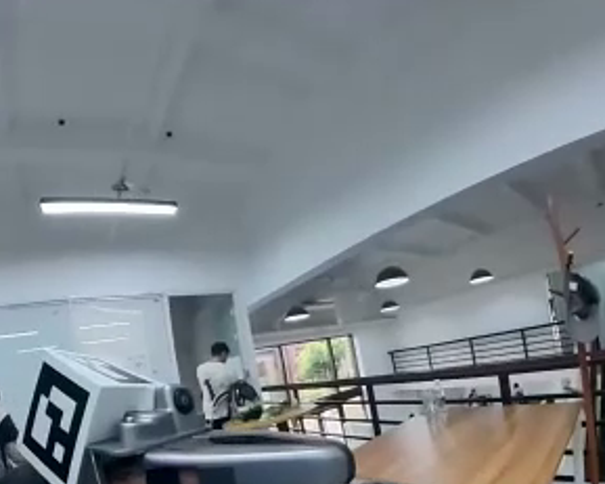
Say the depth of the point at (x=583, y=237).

5178 mm

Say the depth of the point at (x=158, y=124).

3181 mm

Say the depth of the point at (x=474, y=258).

6897 mm

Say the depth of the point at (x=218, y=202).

4455 mm

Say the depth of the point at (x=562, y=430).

828 mm

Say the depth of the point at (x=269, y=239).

4048 mm

